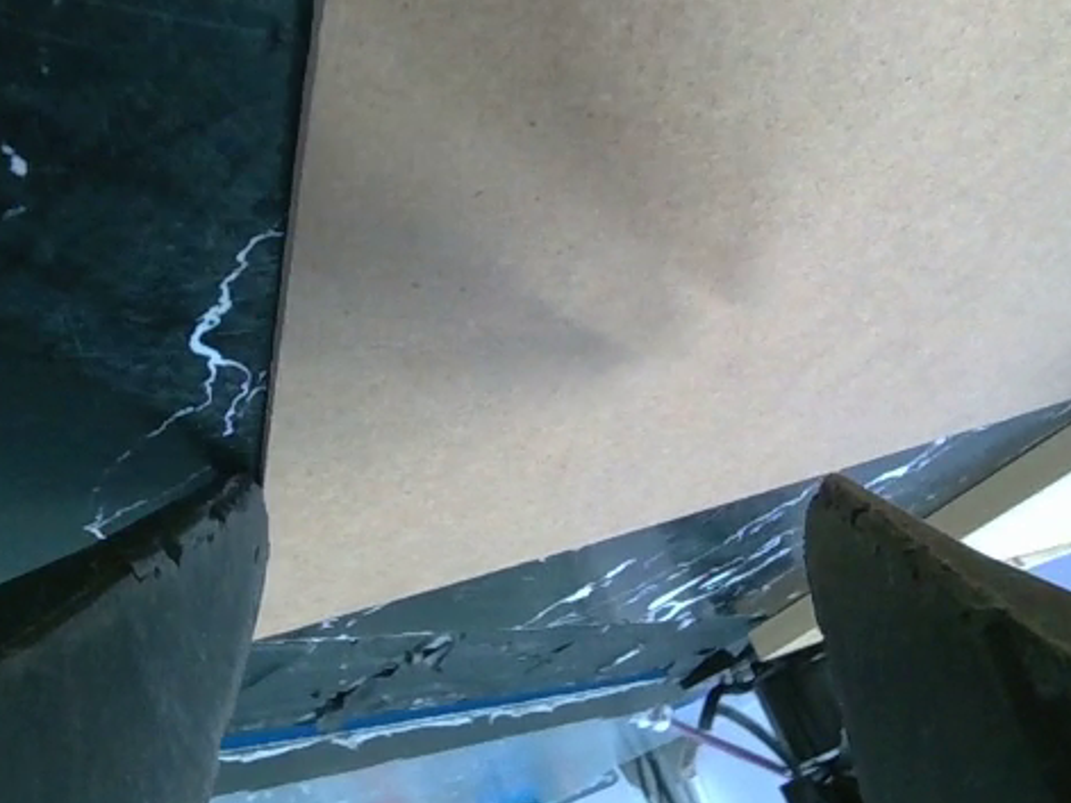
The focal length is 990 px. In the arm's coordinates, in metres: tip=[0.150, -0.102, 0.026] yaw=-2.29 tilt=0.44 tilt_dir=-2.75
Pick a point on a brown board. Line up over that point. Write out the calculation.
Brown board: at (844, 114)
Where the gripper would land: (496, 399)
Error right in the image ≈ 0.049 m
Error up in the image ≈ 0.046 m
Image right, in the arm's axes = (cos(yaw), sin(yaw)) = (cos(-2.29), sin(-2.29)) = (-0.659, -0.752)
Image up, in the arm's axes = (-sin(yaw), cos(yaw)) = (0.752, -0.659)
Move = error right × image right + error up × image up = 0.049 × (-0.659, -0.752) + 0.046 × (0.752, -0.659) = (0.002, -0.067) m
Target = tip + move = (0.150, -0.102) + (0.002, -0.067) = (0.152, -0.169) m
Distance to move = √(0.002² + (-0.067)²) = 0.067 m
Lined up already (within 0.02 m)? 0.067 ≥ 0.02, so no
